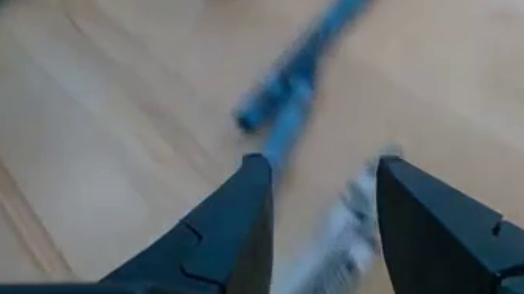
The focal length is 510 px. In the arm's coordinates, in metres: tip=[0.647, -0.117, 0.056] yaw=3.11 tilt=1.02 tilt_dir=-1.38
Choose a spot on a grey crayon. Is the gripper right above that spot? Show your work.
Grey crayon: at (326, 261)
Where the gripper would land: (375, 244)
Gap right in the picture ≈ -0.014 m
Gap up in the picture ≈ -0.003 m
Picture right, in the arm's axes = (cos(yaw), sin(yaw)) = (cos(3.11), sin(3.11)) = (-1.000, 0.032)
Picture up, in the arm's axes = (-sin(yaw), cos(yaw)) = (-0.032, -1.000)
Move = gap right · picture right + gap up · picture up = -0.014 · (-1.000, 0.032) + (-0.003) · (-0.032, -1.000) = (0.014, 0.003) m
Target = tip + move = (0.647, -0.117) + (0.014, 0.003) = (0.661, -0.114) m
Length of the move = √(0.014² + 0.003²) = 0.014 m
Lined up (within 0.02 m)? 0.014 < 0.02, so yes
